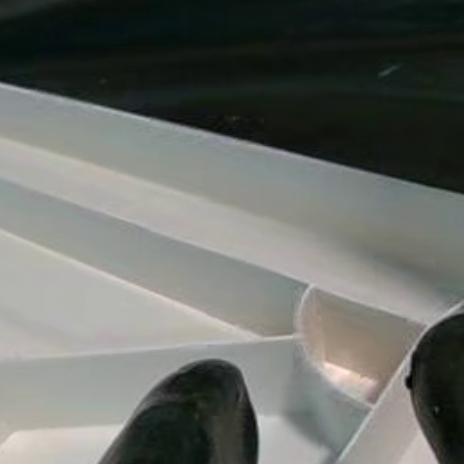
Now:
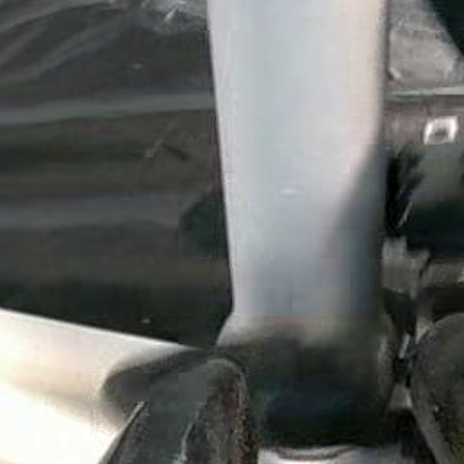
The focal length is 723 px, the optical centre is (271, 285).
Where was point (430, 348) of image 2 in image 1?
on the gripper
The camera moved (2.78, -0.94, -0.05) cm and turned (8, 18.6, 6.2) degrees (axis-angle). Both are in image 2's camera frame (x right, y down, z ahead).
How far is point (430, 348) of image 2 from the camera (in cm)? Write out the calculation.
Match in image 1: it moves with the camera, so can't triangulate
Estimated depth ≈ 9.6 cm
